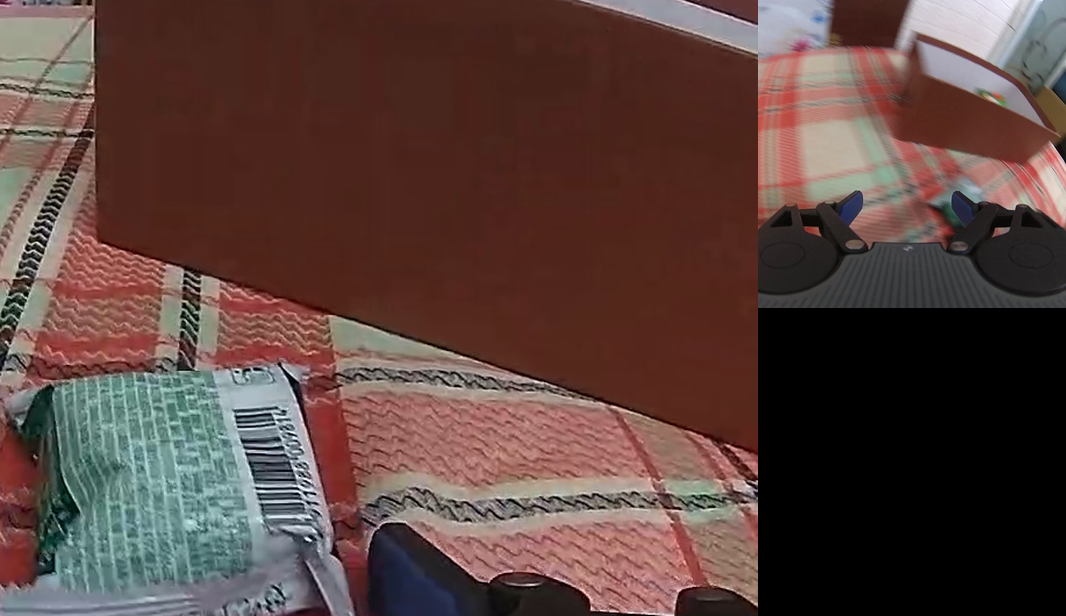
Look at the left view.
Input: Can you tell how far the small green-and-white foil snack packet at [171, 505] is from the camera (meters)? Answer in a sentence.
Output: The camera is separated from the small green-and-white foil snack packet at [171, 505] by 0.14 meters.
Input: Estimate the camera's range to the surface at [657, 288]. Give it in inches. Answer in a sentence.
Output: The camera is separated from the surface at [657, 288] by 8 inches.
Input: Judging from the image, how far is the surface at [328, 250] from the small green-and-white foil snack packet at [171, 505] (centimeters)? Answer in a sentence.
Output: The distance separating the surface at [328, 250] and the small green-and-white foil snack packet at [171, 505] is roughly 11 centimeters.
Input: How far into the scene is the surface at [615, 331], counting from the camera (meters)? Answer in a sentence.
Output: Measured from the camera, the surface at [615, 331] is 0.22 meters away.
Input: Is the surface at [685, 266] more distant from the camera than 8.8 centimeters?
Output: Yes.
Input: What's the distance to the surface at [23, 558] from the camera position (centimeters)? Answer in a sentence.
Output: The distance between the lens and the surface at [23, 558] is 15 centimeters.
